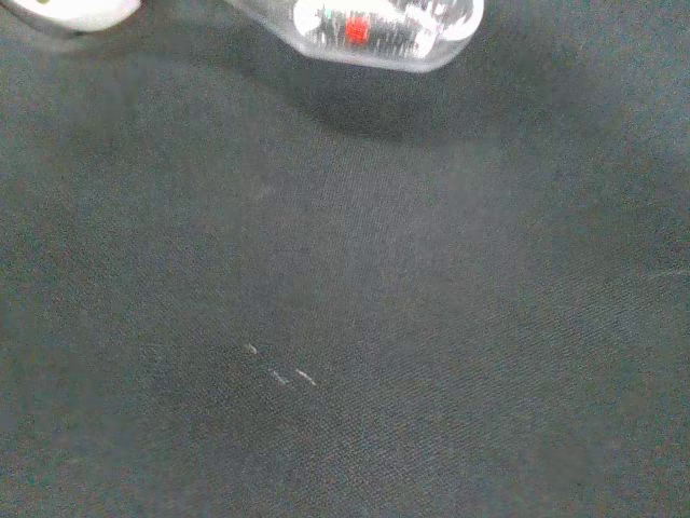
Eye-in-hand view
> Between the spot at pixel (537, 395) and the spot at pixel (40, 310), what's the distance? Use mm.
Approximately 126 millimeters.
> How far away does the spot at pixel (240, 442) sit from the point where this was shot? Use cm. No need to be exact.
Approximately 16 centimeters.
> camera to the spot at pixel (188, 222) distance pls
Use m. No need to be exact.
Approximately 0.17 meters.
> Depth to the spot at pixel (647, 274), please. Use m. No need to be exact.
Approximately 0.18 meters.
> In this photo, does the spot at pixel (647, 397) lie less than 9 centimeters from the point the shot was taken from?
Nope.
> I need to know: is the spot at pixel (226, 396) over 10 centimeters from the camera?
Yep.
